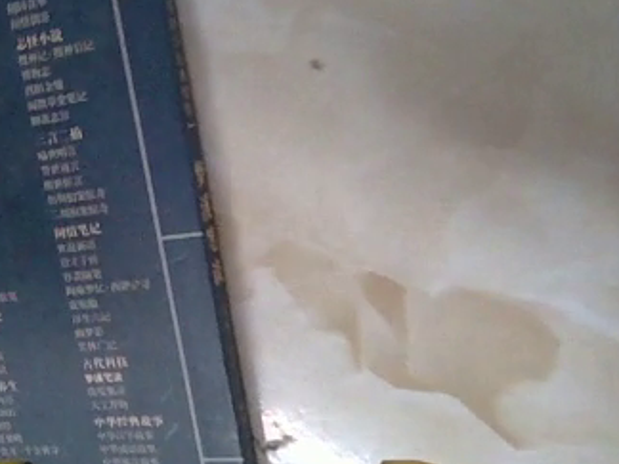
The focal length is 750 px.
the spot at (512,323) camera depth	15 cm
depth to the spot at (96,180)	15 cm
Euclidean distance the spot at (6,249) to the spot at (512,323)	11 cm
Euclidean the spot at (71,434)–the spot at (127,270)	4 cm
